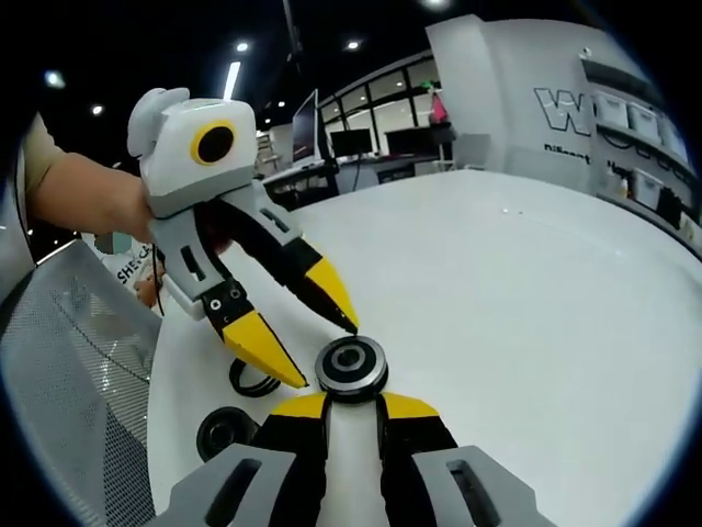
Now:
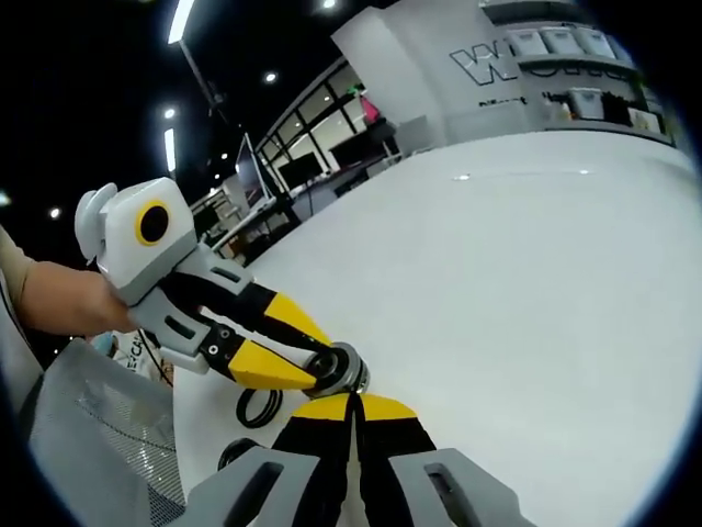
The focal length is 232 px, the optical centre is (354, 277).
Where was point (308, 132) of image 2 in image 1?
[371, 109]
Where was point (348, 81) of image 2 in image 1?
[426, 75]
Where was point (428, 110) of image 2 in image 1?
[494, 131]
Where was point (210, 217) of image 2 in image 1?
hidden
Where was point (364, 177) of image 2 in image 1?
[411, 171]
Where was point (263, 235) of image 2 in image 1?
[293, 191]
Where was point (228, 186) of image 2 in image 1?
[275, 133]
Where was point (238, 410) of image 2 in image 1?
[231, 372]
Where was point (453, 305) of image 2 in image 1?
[484, 339]
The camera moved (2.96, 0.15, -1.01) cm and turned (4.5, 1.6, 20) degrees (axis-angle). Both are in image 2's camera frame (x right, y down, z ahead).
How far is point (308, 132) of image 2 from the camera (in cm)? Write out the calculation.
Match in image 1: (371, 109)
Lens distortion: too large to triangulate
Depth ~ 337.3 cm
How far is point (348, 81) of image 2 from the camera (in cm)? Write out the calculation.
Match in image 1: (426, 75)
Lens distortion: too large to triangulate
Depth ~ 240.4 cm
